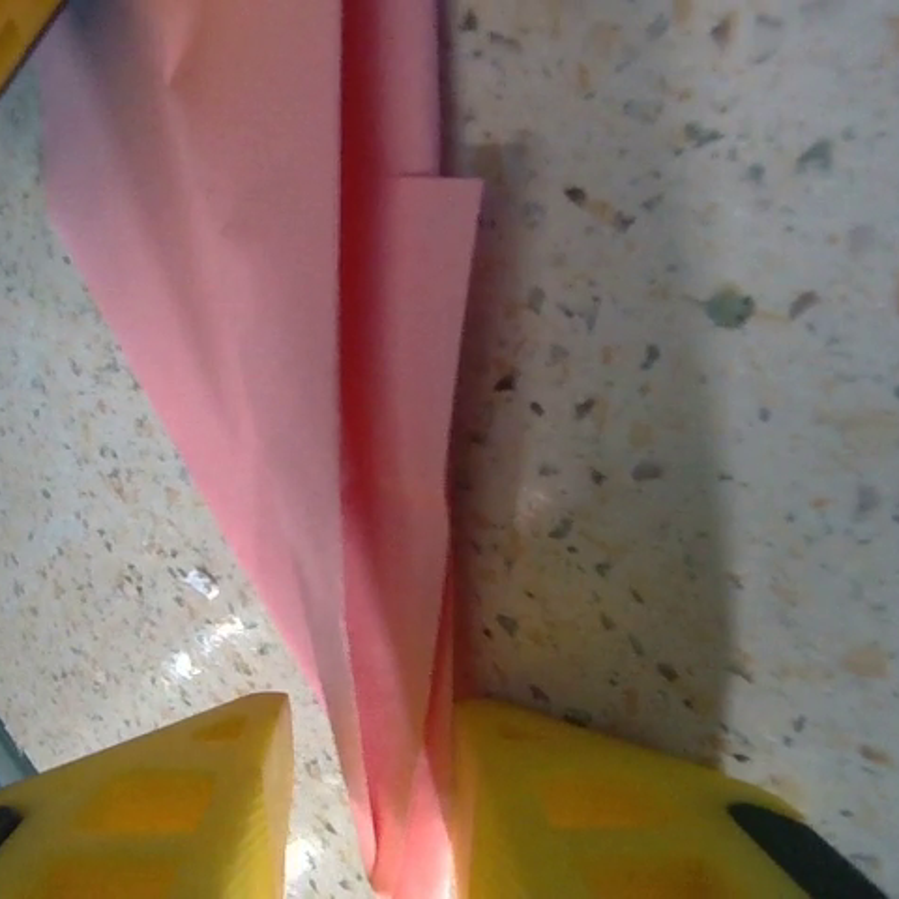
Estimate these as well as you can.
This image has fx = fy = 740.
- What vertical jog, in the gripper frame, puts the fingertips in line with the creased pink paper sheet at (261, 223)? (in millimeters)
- Up by 58 millimeters
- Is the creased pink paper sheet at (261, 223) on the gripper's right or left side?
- Left
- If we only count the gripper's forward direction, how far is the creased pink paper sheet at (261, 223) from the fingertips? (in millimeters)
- 25 millimeters
